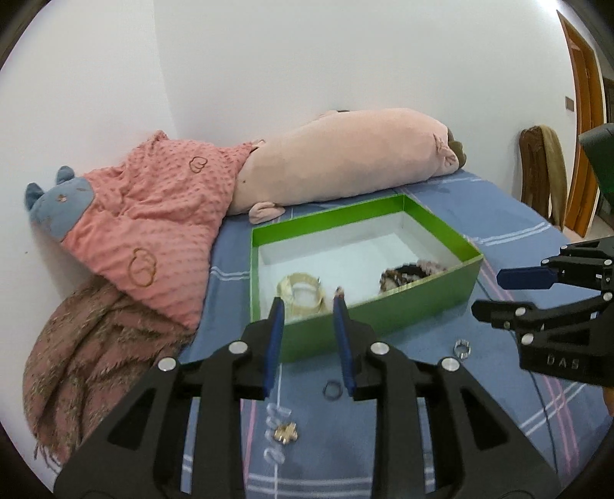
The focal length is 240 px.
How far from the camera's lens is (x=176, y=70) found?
1.796 ft

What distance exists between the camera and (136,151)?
426 millimetres

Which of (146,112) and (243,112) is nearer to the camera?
(146,112)

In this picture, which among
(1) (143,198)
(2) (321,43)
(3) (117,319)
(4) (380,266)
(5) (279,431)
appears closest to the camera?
(5) (279,431)

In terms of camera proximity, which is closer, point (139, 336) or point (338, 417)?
point (338, 417)

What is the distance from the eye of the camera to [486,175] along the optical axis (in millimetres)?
811

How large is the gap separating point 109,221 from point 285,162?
0.407m

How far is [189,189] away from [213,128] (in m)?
0.350

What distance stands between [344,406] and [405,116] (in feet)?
2.116

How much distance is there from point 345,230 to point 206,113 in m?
0.627

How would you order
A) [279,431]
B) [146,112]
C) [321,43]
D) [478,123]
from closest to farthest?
1. [279,431]
2. [146,112]
3. [321,43]
4. [478,123]

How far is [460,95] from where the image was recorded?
0.629 metres

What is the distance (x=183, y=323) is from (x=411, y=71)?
941mm

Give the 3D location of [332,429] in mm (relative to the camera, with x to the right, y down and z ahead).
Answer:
(23, 174, 170)

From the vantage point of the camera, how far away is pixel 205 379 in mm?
60

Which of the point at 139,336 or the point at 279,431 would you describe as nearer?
the point at 279,431

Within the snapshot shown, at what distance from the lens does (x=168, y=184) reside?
1.386ft

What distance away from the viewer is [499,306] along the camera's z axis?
113 mm

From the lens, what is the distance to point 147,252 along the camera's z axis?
27.8 cm

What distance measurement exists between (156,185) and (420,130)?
649 millimetres

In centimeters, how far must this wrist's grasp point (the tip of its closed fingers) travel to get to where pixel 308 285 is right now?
21.7

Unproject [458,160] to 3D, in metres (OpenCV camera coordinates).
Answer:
(0.494, -0.274, 0.618)

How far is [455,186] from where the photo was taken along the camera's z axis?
55.4 centimetres

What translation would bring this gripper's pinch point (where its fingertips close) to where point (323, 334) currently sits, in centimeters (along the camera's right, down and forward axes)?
(1.6, 5.5, 9.3)

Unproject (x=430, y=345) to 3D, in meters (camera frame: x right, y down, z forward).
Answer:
(0.140, 0.115, 0.224)

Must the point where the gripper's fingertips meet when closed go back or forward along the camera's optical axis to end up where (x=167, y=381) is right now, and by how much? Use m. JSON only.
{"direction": "back", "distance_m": 0.075}

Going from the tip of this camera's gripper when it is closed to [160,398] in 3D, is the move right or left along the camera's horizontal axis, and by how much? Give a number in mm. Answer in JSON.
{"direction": "left", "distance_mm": 43}
